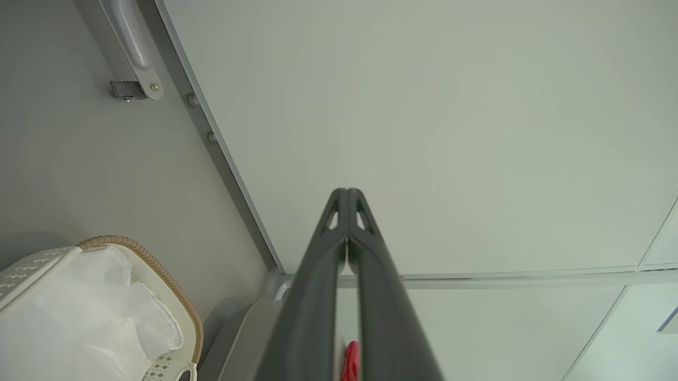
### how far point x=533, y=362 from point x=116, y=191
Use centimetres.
Approximately 155.9 centimetres.

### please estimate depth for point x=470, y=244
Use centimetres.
Roughly 74.9 centimetres.

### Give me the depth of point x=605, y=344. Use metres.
0.909 metres or so.

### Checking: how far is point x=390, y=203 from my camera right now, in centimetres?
70.9 centimetres from the camera.

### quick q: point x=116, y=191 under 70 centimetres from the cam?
Yes.

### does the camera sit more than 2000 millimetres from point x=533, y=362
No.

